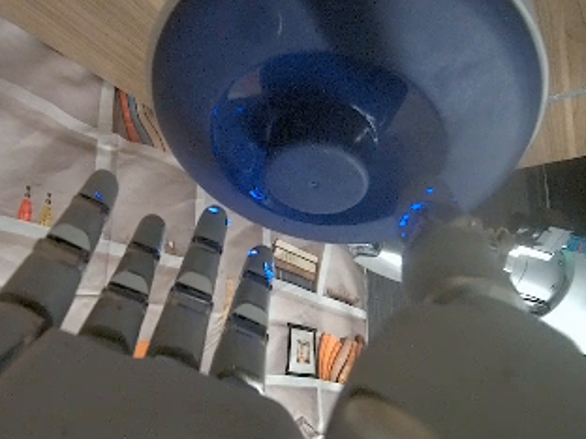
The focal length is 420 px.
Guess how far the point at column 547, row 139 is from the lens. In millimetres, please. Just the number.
762
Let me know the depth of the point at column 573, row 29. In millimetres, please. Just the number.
535
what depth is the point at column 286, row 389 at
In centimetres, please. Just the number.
77.4
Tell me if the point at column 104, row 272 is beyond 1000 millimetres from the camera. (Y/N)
N
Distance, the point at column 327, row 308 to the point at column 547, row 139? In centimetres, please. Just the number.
46.6
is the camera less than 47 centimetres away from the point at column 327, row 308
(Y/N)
N
